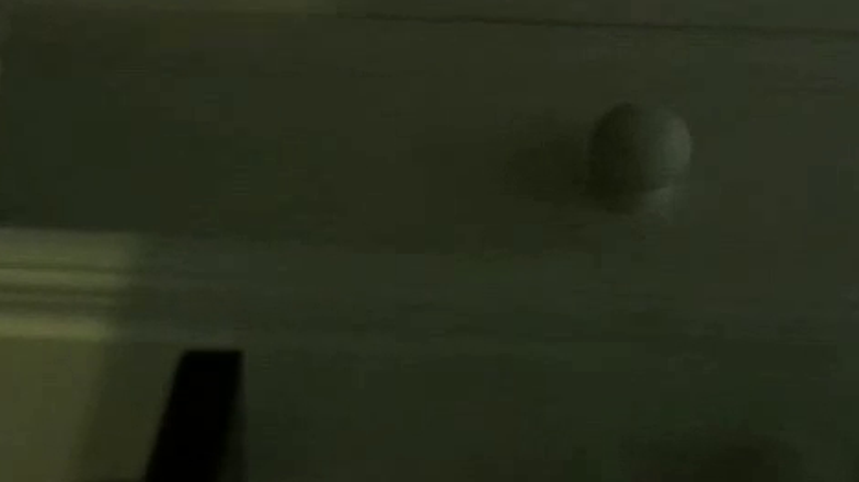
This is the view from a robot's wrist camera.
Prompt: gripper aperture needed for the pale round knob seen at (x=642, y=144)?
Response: 0.019 m

